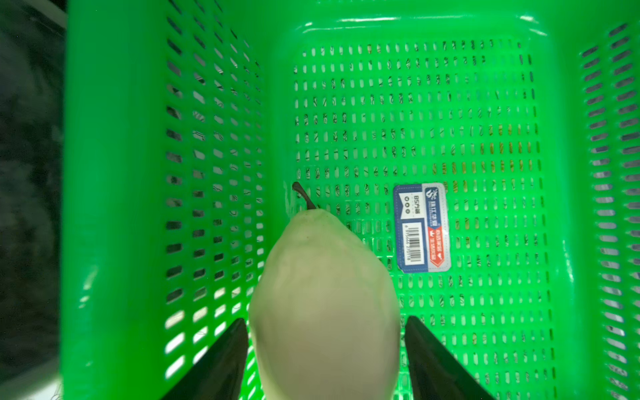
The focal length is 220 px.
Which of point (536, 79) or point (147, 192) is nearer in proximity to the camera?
point (147, 192)

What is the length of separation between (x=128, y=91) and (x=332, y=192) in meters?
0.11

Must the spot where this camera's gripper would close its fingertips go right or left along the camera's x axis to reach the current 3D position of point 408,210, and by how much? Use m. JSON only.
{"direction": "right", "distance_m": 0.057}

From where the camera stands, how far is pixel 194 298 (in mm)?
86

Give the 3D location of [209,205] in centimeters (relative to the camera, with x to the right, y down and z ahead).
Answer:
(-4.9, 0.1, 9.6)

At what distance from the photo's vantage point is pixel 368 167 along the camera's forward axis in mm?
154

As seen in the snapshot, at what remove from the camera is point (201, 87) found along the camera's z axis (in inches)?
3.63

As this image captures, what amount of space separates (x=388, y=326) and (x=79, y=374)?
9.4cm

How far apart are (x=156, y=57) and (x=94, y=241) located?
0.179 feet

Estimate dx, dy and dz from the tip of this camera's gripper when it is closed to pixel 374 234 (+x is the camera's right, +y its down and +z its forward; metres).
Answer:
(0.034, -0.030, 0.057)

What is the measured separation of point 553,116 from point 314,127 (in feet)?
0.53

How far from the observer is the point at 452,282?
5.89 inches

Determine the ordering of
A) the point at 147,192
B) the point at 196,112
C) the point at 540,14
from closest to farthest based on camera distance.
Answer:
the point at 147,192 → the point at 196,112 → the point at 540,14

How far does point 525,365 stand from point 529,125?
0.15 meters

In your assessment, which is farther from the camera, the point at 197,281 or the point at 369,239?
the point at 369,239

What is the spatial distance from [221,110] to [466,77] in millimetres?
161

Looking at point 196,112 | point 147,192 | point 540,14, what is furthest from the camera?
point 540,14

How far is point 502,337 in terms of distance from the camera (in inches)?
5.81

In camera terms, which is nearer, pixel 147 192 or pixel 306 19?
pixel 147 192

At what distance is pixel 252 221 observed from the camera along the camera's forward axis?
13.2 cm

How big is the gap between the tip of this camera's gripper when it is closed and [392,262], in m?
0.07

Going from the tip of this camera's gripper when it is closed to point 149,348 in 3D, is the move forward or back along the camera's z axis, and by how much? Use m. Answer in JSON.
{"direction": "back", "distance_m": 0.028}

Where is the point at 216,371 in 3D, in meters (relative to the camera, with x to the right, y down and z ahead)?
(-0.035, 0.052, 0.074)

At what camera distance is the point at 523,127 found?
15.3cm

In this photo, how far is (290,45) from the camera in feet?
0.52

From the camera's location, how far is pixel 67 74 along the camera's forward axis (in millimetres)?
59

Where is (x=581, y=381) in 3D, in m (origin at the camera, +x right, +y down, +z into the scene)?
(0.165, 0.107, 0.142)
